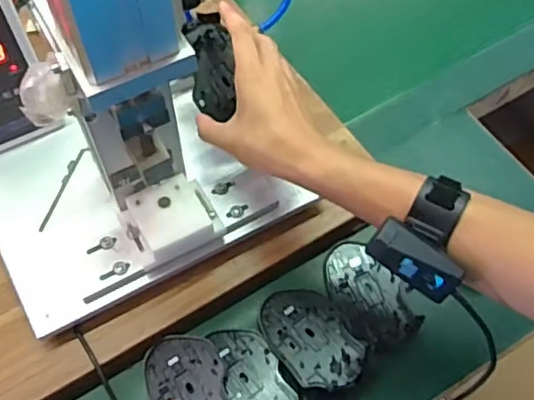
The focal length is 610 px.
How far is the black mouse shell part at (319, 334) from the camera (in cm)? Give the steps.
Opposite edges: (274, 293), (350, 385)
True size ≈ 11.2 cm
Size in the image = sqrt((350 - 274)^2 + (385 - 293)^2) = 119 px
Depth = focal length * true size / size in the image = 610 * 11.2 / 119 = 57.4 cm
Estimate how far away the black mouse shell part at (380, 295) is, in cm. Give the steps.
Opposite edges: (335, 247), (402, 342)
True size ≈ 11.6 cm
Size in the image = sqrt((402 - 335)^2 + (342 - 247)^2) = 116 px
Depth = focal length * true size / size in the image = 610 * 11.6 / 116 = 61.0 cm
